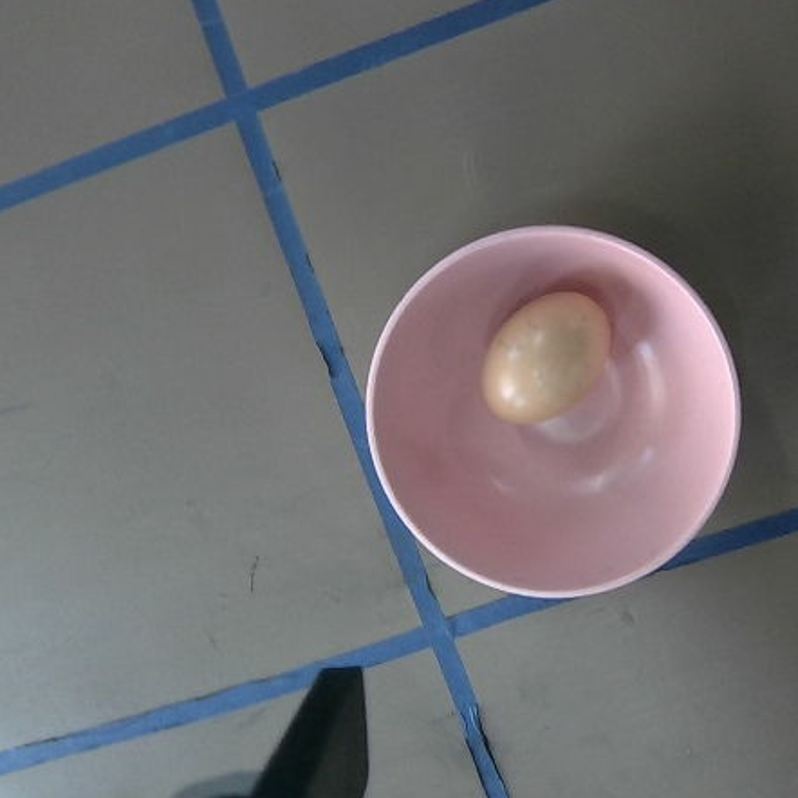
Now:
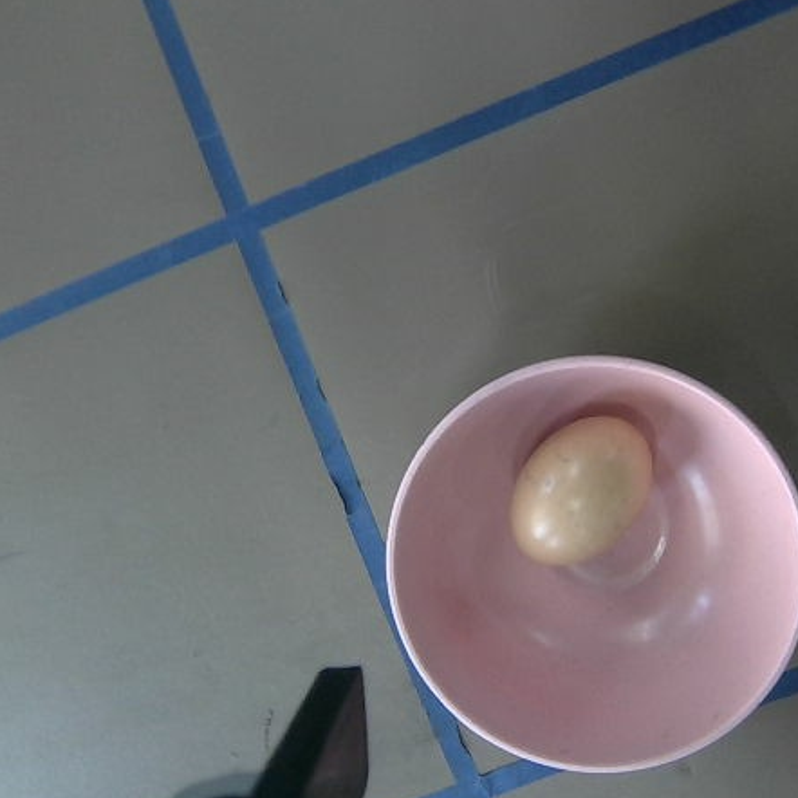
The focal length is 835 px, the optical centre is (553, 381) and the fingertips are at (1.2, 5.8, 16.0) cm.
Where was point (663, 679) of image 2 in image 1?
[609, 523]
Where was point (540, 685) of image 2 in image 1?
[501, 527]
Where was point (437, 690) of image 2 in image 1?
[410, 525]
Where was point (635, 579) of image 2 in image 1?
[590, 440]
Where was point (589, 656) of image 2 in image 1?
[546, 505]
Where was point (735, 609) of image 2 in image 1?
[675, 463]
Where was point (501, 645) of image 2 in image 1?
[468, 493]
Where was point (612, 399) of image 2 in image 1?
[579, 278]
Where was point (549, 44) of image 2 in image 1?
out of view
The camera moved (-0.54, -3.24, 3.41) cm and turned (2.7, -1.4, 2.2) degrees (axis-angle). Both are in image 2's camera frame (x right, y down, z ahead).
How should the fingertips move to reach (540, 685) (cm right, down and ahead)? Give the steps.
Match in image 1: (501, 527)
Lens distortion: small
With the camera's turn undone = (501, 527) rotated by (-2.7, 1.4, -2.2) degrees = (528, 569)
Shift in y = 569 - 685 = -116 px
Pixels from centre = 569 - 381 = 188 px
Depth = (focal length * move down - pixels from centre * move ahead) / shift = (835 * (-3.24) - 188 * 3.41) / (-116) = (-2705.4 - 641.08) / (-116) = -3346.48 / (-116) = 28.8 cm
Right of the camera = (x - centre x) * depth / focal length = (540 - 553) * 28.8 / 835 = -0.4 cm
Down from the camera = (y - centre y) * depth / focal length = (685 - 381) * 28.8 / 835 = 10.5 cm
From the fingertips = (right, down, depth) - fingertips = (-0.4, 10.5, 28.8) - (1.2, 5.8, 16.0) = (-1.6, 4.7, 12.8) cm
Would closing now pinch that exact spot? no
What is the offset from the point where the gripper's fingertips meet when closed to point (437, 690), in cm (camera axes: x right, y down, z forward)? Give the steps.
Match in image 1: (410, 525)
Lens distortion: small
With the camera's turn undone = (410, 525) rotated by (-2.7, 1.4, -2.2) degrees = (436, 570)
Shift in y = 570 - 690 = -120 px
Pixels from centre = 570 - 381 = 189 px
Depth = (focal length * move down - pixels from centre * move ahead) / shift = (835 * (-3.24) - 189 * 3.41) / (-120) = (-2705.4 - 644.49) / (-120) = -3349.89 / (-120) = 27.9 cm
Right of the camera = (x - centre x) * depth / focal length = (437 - 553) * 27.9 / 835 = -3.9 cm
Down from the camera = (y - centre y) * depth / focal length = (690 - 381) * 27.9 / 835 = 10.3 cm
From the fingertips = (right, down, depth) - fingertips = (-3.9, 10.3, 27.9) - (1.2, 5.8, 16.0) = (-5.1, 4.5, 11.9) cm
Would closing now pinch that exact spot? no
